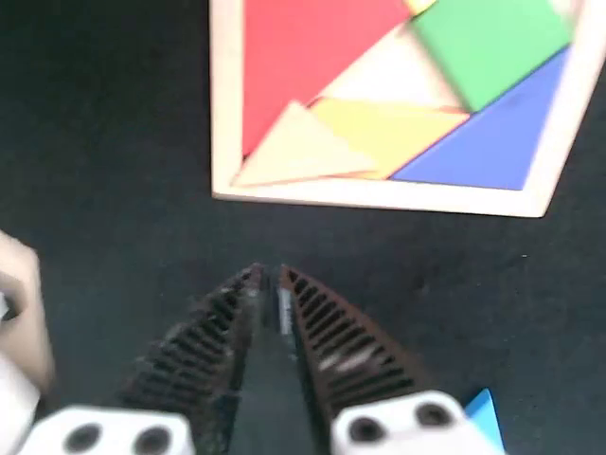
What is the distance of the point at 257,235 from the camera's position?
16.8 cm

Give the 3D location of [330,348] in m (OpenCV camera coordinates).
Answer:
(0.007, 0.028, 0.094)

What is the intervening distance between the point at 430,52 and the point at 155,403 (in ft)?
0.410

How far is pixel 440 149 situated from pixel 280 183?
0.187 ft

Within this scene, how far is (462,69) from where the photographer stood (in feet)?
0.455

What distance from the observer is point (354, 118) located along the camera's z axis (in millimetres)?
143

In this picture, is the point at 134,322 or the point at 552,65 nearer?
the point at 552,65

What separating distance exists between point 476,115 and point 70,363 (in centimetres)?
19.0

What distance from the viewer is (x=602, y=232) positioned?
18.0cm

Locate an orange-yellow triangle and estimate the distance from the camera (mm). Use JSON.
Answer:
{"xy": [398, 133], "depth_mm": 146}

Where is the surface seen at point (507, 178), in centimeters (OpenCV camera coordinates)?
(7.6, -1.6, 15.6)

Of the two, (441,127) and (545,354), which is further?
(545,354)

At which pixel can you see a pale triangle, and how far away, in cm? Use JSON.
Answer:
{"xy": [289, 153], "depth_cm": 14.7}

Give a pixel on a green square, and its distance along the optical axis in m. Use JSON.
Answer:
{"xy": [492, 39], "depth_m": 0.135}

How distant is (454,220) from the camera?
0.171 m

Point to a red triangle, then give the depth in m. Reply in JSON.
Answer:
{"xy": [303, 57], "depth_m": 0.134}

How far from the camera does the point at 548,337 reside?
20.3 cm

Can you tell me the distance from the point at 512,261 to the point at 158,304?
0.149m

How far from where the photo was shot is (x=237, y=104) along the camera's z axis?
140 mm

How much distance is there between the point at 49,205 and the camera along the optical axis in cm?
15.6
